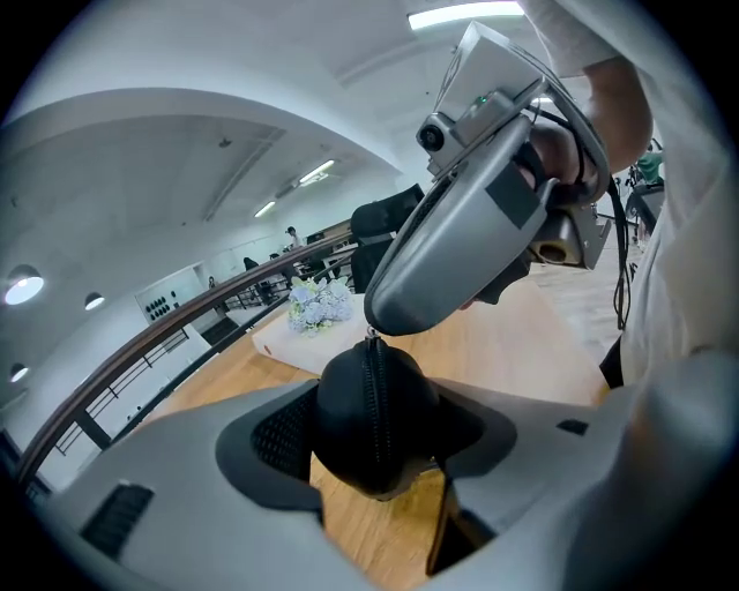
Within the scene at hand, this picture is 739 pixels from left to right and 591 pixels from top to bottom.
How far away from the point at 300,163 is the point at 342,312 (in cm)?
513.0

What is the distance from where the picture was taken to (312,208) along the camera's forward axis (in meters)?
5.050

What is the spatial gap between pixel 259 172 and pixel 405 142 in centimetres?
367.0

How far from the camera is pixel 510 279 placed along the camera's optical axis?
106mm

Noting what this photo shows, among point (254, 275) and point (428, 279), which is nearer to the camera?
point (428, 279)

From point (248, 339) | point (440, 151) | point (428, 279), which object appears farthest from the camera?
point (248, 339)

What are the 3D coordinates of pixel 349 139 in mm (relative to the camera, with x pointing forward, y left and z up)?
(1859, 253, 2074)

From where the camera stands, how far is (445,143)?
0.275 ft

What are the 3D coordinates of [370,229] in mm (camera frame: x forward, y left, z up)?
(730, -7, 286)

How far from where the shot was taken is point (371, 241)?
0.806m

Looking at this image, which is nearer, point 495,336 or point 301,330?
point 495,336

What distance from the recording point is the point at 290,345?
1.096 ft

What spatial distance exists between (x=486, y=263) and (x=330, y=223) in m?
5.693

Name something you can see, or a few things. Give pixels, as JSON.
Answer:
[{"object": "black glasses case", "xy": [375, 404]}]

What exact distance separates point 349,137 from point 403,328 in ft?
9.173

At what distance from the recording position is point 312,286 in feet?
1.157

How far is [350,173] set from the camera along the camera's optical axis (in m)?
4.258

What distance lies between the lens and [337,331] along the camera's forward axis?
33.4cm
